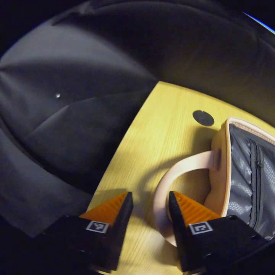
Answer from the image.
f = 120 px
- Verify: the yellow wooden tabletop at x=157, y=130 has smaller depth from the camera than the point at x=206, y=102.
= yes
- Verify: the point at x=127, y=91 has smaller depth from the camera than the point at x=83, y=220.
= no
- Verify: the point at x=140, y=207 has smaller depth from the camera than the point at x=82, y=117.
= yes
